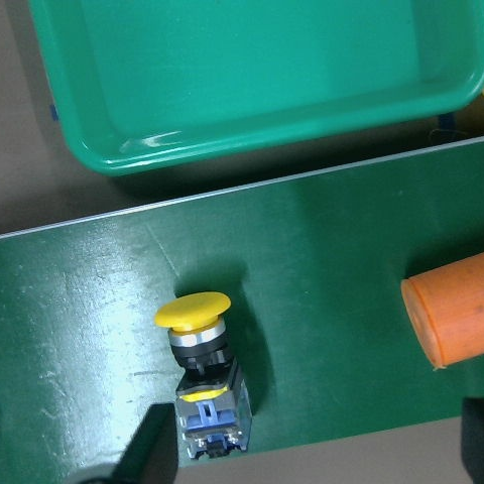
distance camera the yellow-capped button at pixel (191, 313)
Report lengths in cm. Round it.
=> Close to 23 centimetres.
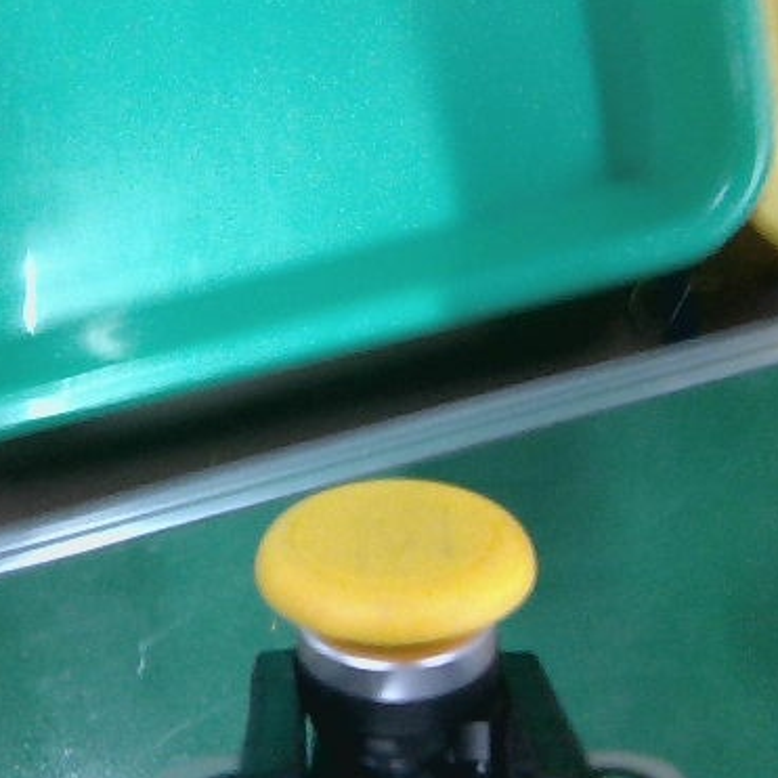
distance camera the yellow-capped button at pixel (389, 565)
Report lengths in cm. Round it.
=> Close to 14 centimetres.
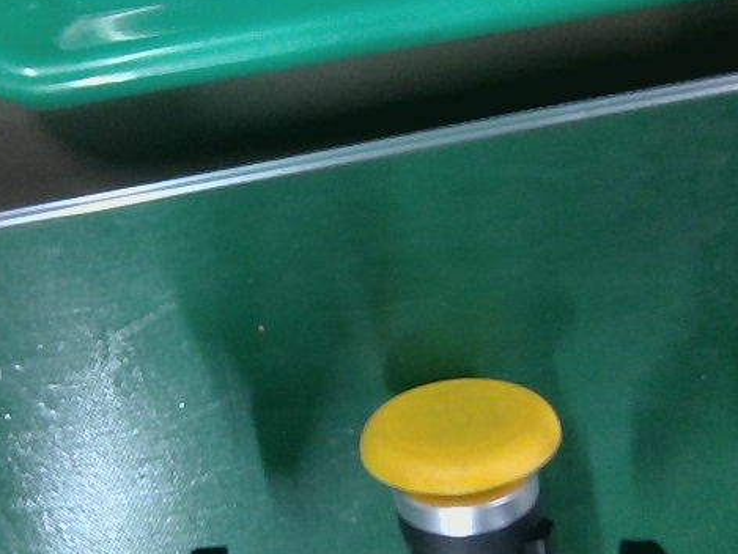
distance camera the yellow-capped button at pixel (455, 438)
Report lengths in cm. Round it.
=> Close to 14 centimetres.
